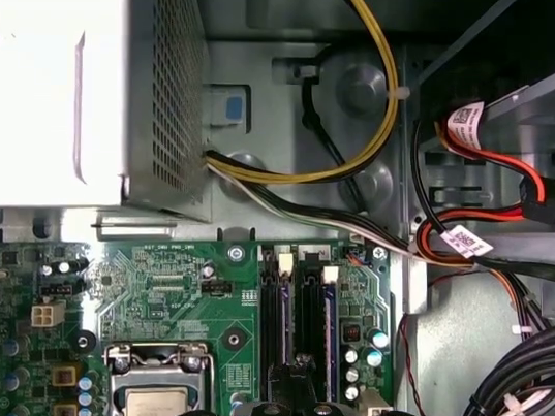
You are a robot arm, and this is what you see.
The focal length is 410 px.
Query: For the square silver processor near (154, 411) and the power supply near (37, 82), whose distance to the camera is larger?
Result: the square silver processor
Query: In this picture, how far from the camera is the surface at (45, 345) (inches)? Round it.
Result: 8 inches
Query: How far back from the lens is the surface at (546, 145) (inches)? Round it.
Result: 8 inches
